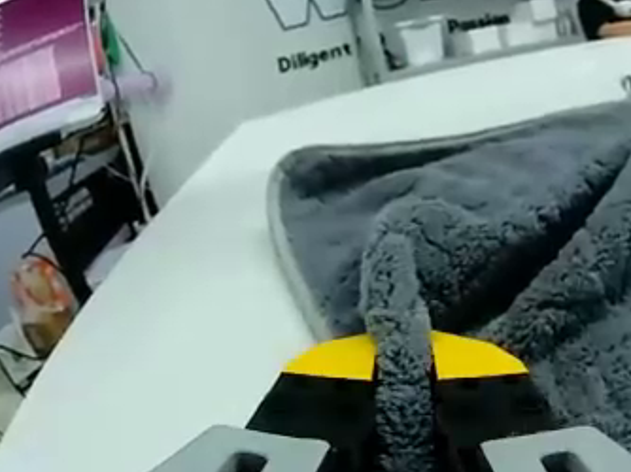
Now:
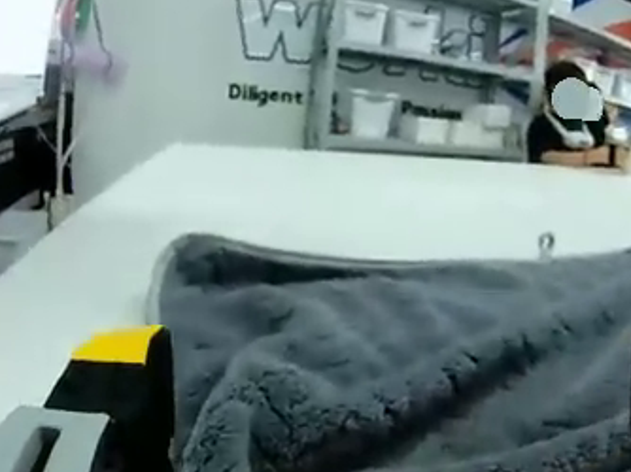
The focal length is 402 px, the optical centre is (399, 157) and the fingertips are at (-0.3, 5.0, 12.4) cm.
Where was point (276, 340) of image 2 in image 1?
[410, 198]
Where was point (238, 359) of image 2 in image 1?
[381, 214]
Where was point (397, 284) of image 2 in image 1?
[504, 144]
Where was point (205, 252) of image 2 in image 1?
[313, 163]
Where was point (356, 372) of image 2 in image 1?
[496, 208]
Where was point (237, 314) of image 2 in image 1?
[362, 204]
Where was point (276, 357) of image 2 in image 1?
[418, 201]
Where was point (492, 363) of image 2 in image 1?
[617, 164]
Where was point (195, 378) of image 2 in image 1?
[341, 266]
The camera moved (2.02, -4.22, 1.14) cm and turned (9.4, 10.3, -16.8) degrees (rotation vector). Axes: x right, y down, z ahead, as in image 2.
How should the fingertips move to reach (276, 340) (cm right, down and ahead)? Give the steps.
Same point in image 1: (410, 198)
Lens distortion: too large to triangulate
Depth ≈ 17.7 cm
Right of the camera ≈ -6.0 cm
Down from the camera ≈ 9.0 cm
From the fingertips = (right, down, depth) − fingertips = (-6.0, 9.0, 17.7) − (-0.3, 5.0, 12.4) = (-5.7, 4.0, 5.3) cm
Between the fingers? no
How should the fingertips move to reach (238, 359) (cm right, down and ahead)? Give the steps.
Same point in image 1: (381, 214)
Lens distortion: too large to triangulate
Depth ≈ 14.1 cm
Right of the camera ≈ -6.6 cm
Down from the camera ≈ 8.3 cm
From the fingertips = (right, down, depth) − fingertips = (-6.6, 8.3, 14.1) − (-0.3, 5.0, 12.4) = (-6.3, 3.3, 1.7) cm
Between the fingers? no
